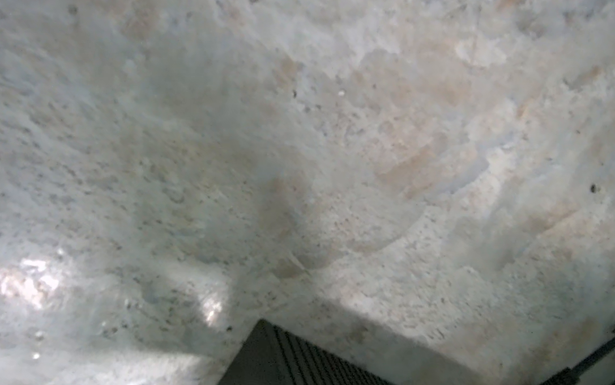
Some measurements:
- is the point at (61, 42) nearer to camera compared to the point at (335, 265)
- Yes.
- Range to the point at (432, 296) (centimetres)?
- Approximately 12.9 centimeters.
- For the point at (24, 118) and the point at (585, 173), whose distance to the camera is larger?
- That's the point at (585, 173).
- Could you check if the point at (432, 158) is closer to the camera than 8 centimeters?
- No.
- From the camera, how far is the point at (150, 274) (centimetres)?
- 9.5 centimeters or so.
